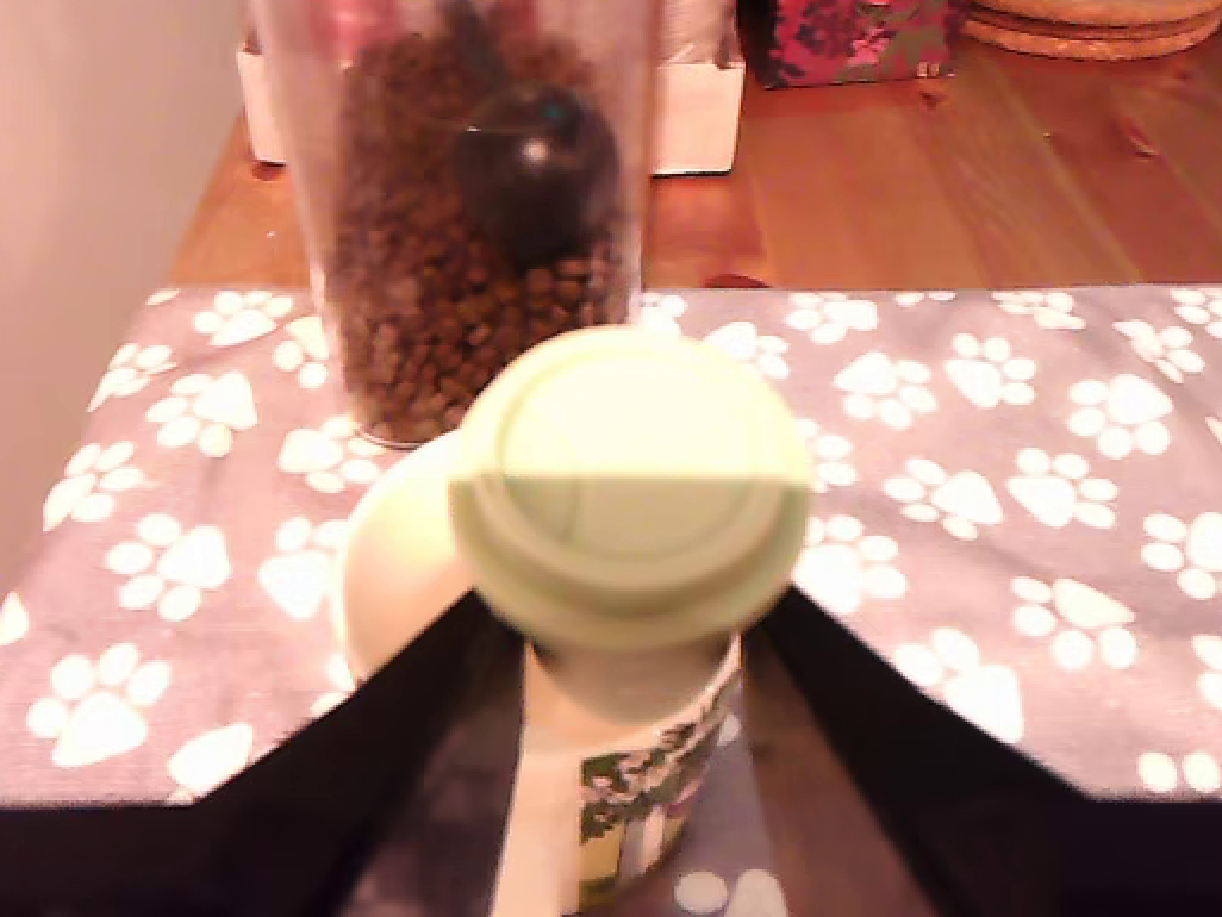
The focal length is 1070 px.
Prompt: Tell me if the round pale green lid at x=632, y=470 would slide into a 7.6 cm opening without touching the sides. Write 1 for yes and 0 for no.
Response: 1

